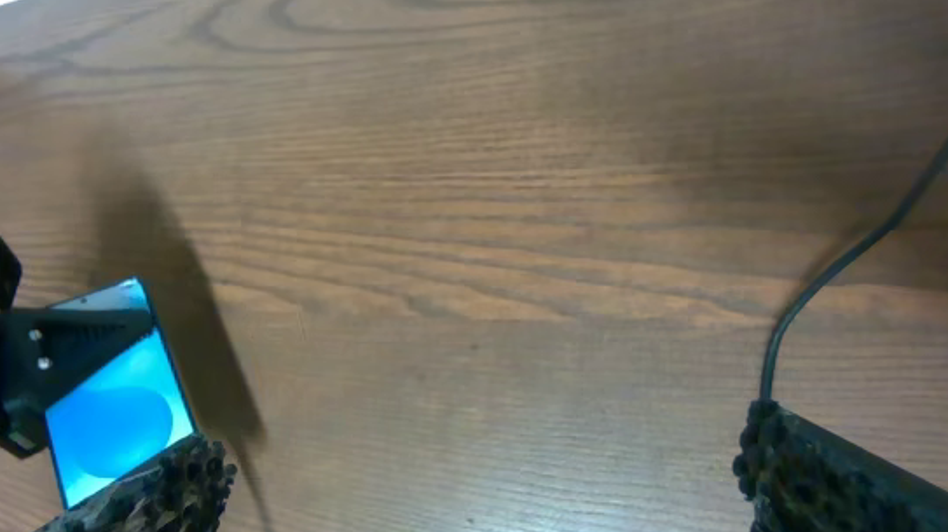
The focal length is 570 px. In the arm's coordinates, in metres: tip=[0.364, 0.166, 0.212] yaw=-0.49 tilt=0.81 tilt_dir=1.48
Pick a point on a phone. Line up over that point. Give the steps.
Phone: at (121, 419)
Going straight down, the gripper lands at: (623, 451)
Gap right in the picture ≈ -0.282 m
Gap up in the picture ≈ 0.015 m
Picture right, in the arm's axes = (cos(yaw), sin(yaw)) = (cos(-0.49), sin(-0.49)) = (0.882, -0.471)
Picture up, in the arm's axes = (-sin(yaw), cos(yaw)) = (0.471, 0.882)
Move = gap right * picture right + gap up * picture up = -0.282 * (0.882, -0.471) + 0.015 * (0.471, 0.882) = (-0.242, 0.146) m
Target = tip + move = (0.364, 0.166) + (-0.242, 0.146) = (0.122, 0.312) m
Distance to move = sqrt((-0.242)^2 + 0.146^2) = 0.283 m
Lined up to begin with (within 0.02 m)? 0.283 >= 0.02, so no
